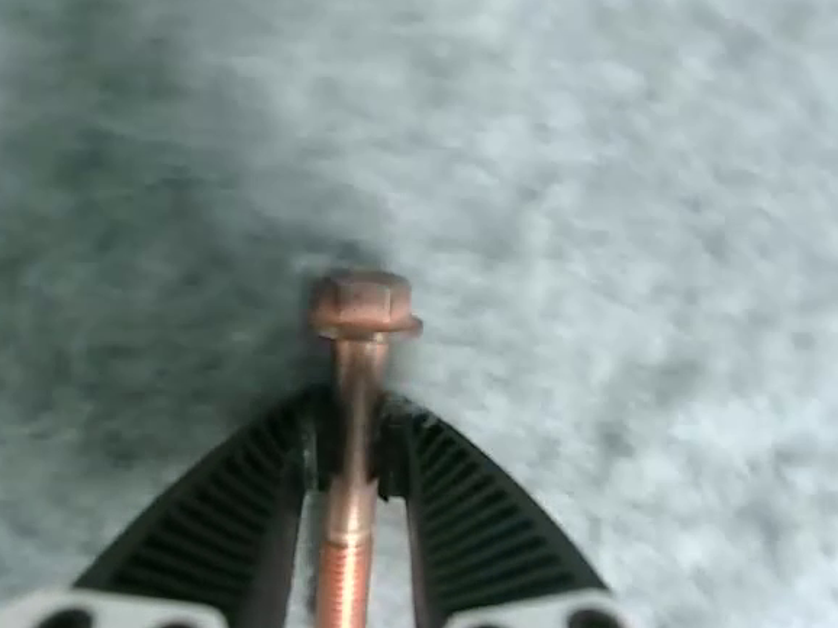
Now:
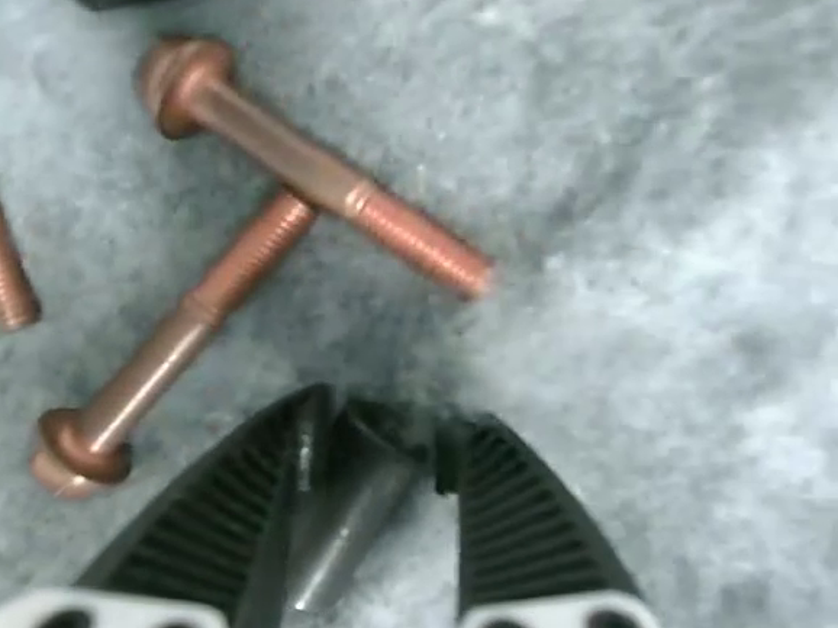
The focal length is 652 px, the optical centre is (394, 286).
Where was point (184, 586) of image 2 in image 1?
on the gripper
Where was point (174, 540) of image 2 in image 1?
on the gripper
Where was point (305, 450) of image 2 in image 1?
on the gripper
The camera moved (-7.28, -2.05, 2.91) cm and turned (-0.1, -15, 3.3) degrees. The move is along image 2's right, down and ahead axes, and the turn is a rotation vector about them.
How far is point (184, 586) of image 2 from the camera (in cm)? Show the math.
In image 1: it moves with the camera, so can't triangulate
Depth ~ 8.0 cm
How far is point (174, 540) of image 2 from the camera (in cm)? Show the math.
In image 1: it moves with the camera, so can't triangulate
Depth ~ 8.5 cm
